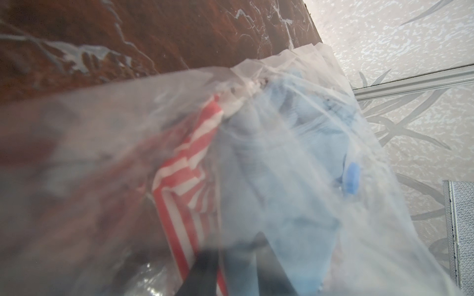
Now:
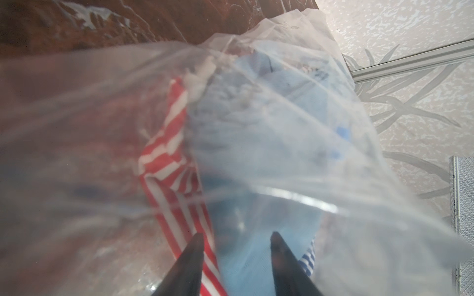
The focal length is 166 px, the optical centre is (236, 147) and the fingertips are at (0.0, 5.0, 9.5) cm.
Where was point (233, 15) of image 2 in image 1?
[242, 45]
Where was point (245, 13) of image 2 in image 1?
[254, 42]
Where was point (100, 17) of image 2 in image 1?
[94, 58]
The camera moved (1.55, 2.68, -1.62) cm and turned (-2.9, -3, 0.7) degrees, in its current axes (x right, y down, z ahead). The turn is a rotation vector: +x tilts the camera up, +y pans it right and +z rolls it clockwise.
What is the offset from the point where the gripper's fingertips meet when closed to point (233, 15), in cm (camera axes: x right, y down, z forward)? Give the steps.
In image 1: (242, 45)
Lens distortion: small, but non-square pixels can throw off triangulation
Depth ≈ 16.4 cm
Right of the camera ≈ -0.3 cm
Down from the camera ≈ -12.2 cm
From the fingertips = (right, down, depth) - fingertips = (-0.3, -12.2, 16.4) - (0.0, 5.0, 9.5) = (-0.3, -17.2, 6.9) cm
Is that point where the fingertips would close? no
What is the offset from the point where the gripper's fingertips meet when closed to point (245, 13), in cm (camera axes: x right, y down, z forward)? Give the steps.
In image 1: (254, 42)
Lens distortion: small
Without the rotation = (254, 42) rotated by (2.9, 3, -0.7) degrees = (262, 29)
Shift in x = 262 - 245 = 17 px
Pixels from centre = 262 - 236 = 26 px
Depth = (focal length × move right - pixels from centre × move ahead) / shift = (166 × 1.55 - 26 × (-1.62)) / 17 = (257.3 - (-42.12)) / 17 = 299.42 / 17 = 17.6 cm
Right of the camera ≈ 1.0 cm
Down from the camera ≈ -13.3 cm
From the fingertips = (right, down, depth) - fingertips = (1.0, -13.3, 17.6) - (0.0, 5.0, 9.5) = (1.0, -18.3, 8.1) cm
Is that point where the fingertips would close? no
